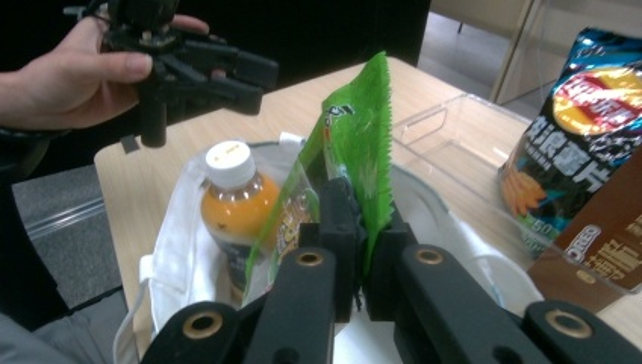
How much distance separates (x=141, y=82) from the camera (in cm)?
28.2

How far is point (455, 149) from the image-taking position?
0.478m

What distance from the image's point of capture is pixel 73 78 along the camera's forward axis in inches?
9.74

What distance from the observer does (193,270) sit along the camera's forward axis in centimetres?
27.0

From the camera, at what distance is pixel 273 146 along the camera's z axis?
0.995 feet

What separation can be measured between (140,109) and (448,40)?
8.462ft

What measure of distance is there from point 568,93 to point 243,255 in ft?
0.987

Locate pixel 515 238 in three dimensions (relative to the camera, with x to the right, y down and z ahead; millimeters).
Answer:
(214, 62, 360)

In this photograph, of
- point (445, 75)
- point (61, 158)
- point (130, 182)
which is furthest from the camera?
point (445, 75)

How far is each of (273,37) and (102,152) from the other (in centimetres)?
100.2

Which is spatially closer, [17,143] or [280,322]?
[280,322]

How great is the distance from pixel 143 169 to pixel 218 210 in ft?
1.005

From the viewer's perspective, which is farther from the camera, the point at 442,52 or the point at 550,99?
the point at 442,52

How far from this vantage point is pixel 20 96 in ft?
0.866

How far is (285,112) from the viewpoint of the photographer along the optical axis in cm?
56.3

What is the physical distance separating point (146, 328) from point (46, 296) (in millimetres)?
259

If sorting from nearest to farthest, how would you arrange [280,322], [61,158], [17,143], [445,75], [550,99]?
[280,322] < [550,99] < [17,143] < [61,158] < [445,75]

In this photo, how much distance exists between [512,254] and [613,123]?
0.154m

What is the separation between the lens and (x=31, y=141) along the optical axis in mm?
301

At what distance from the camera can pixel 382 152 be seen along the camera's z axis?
3.49 inches

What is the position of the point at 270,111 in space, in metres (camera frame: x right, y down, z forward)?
(-0.087, -0.123, 0.567)

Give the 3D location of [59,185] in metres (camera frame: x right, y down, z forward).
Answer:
(-1.121, 0.013, 1.403)

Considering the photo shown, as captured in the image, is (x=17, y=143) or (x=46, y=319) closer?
(x=17, y=143)
